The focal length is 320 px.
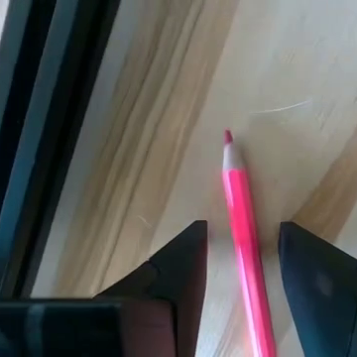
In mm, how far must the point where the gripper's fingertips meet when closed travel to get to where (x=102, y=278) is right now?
51

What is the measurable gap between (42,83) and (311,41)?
2.86 inches

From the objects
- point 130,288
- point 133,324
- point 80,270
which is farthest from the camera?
point 80,270

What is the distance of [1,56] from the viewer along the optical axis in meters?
0.088

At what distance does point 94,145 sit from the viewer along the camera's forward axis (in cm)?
10.3

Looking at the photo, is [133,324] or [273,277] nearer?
[133,324]

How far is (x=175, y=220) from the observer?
102 millimetres

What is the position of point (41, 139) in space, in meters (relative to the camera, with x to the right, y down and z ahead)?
(-0.037, -0.011, 0.094)

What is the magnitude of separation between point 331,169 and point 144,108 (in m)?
0.058

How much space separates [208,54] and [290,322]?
8.7 centimetres

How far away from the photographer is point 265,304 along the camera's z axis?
100mm

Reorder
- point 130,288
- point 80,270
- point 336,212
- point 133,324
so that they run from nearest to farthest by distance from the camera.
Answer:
point 133,324, point 130,288, point 336,212, point 80,270

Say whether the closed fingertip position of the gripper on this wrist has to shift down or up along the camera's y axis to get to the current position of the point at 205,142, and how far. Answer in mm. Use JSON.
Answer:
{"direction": "up", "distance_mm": 31}

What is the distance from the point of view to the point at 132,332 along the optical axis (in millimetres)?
36

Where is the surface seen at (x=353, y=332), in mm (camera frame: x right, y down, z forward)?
(33, 29, 56)

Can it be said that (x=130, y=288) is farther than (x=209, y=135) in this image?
No

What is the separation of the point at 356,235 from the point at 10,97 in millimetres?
104

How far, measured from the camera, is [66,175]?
0.103 metres

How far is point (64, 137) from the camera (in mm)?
100

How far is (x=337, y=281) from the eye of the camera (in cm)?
6.2

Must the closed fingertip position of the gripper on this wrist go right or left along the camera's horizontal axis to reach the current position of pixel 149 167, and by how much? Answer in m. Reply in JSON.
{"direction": "left", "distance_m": 0.033}

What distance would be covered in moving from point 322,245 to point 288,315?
0.112 feet

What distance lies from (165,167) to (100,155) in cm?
2.1

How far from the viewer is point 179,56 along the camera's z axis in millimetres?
92

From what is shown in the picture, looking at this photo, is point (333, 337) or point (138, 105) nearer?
point (333, 337)

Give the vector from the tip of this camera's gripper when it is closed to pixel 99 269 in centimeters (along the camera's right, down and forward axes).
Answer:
(-5.0, 1.0, 0.4)

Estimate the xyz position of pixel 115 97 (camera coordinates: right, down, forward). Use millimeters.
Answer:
(-18, -24, 99)
